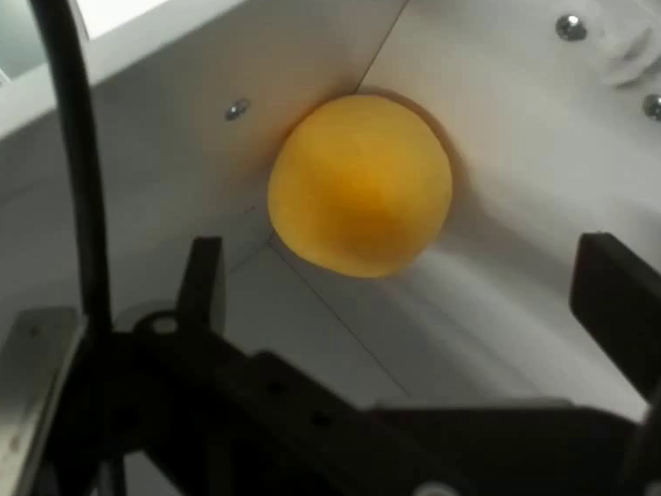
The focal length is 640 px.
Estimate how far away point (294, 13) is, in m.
0.160
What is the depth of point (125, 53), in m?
0.126
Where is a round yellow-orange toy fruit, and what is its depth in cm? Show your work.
Pixel: (359, 185)
Edges: (277, 154), (448, 215)
Apparent size = √((448 − 277)² + (215 − 154)²) = 182 px
True size ≈ 6.6 cm
Distance from the camera = focal length × true size ÷ apparent size = 640 × 6.6 ÷ 182 = 23.2 cm
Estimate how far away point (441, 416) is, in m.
0.096
